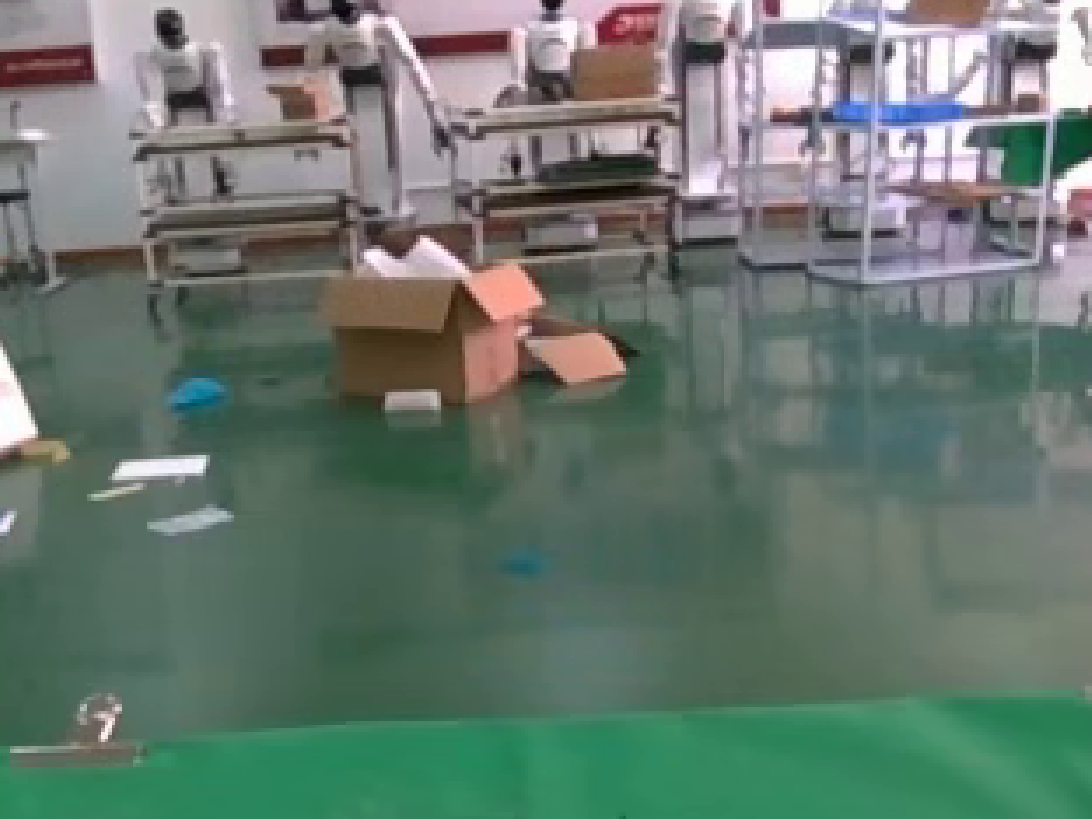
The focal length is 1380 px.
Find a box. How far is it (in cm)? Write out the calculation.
Pixel: (407, 330)
Opposite edges: (335, 342), (517, 333)
Span in pixels = sqrt((517 - 335)**2 + (342 - 333)**2) = 182 px
Real span ~ 57.3 cm
Distance = focal length * real span / span in pixels = 1380 * 57.3 / 182 = 434.5 cm
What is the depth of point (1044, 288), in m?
6.156
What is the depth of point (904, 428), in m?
4.257
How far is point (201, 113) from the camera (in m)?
6.733
